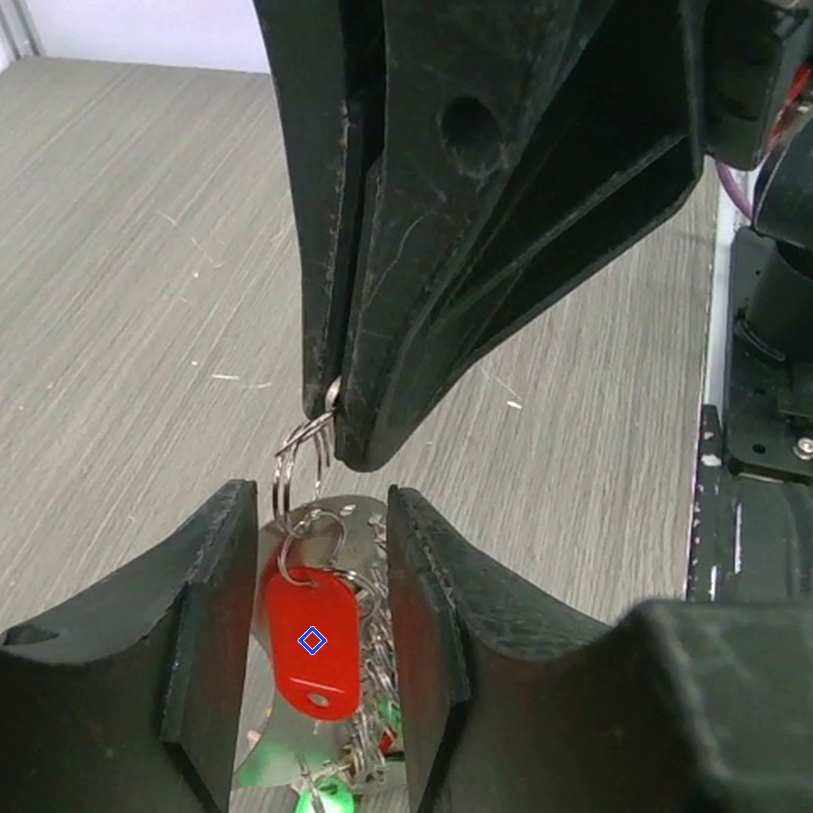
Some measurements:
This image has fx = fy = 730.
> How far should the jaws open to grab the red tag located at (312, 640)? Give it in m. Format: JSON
{"estimate_m": 0.020}
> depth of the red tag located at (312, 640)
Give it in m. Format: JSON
{"estimate_m": 0.166}
